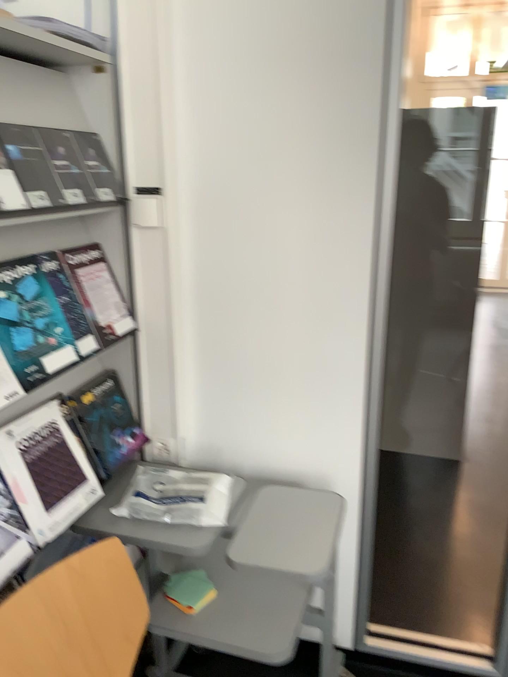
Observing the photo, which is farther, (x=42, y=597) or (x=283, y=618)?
(x=283, y=618)

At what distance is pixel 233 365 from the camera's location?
5.60 ft

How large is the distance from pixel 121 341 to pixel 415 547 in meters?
1.67

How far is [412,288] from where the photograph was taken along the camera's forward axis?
304 centimetres

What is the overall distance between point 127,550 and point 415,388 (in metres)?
1.99

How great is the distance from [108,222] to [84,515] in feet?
2.62

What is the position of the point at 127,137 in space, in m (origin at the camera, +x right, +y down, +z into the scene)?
(-0.34, -0.52, 1.51)

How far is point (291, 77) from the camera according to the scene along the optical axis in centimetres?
144

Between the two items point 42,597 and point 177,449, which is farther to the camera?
point 177,449

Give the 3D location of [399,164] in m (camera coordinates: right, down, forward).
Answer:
(0.50, -0.57, 1.93)

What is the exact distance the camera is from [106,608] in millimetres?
1214

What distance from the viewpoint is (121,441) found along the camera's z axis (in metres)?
1.63

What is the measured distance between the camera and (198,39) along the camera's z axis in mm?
1487

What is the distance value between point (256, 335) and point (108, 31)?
928mm

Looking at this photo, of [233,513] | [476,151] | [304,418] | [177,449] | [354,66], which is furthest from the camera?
[476,151]

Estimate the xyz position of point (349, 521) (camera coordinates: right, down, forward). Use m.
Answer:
(0.29, 0.58, 1.71)

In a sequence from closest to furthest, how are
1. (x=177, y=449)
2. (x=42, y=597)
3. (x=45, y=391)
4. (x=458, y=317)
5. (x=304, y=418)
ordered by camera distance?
(x=42, y=597), (x=45, y=391), (x=304, y=418), (x=177, y=449), (x=458, y=317)

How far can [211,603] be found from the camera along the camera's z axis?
1.48 m

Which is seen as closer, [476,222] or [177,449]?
[177,449]

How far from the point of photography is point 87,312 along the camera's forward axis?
56.1 inches

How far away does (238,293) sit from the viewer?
1642mm

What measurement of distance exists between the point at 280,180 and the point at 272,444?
2.60ft

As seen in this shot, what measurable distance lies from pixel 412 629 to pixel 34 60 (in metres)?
2.14
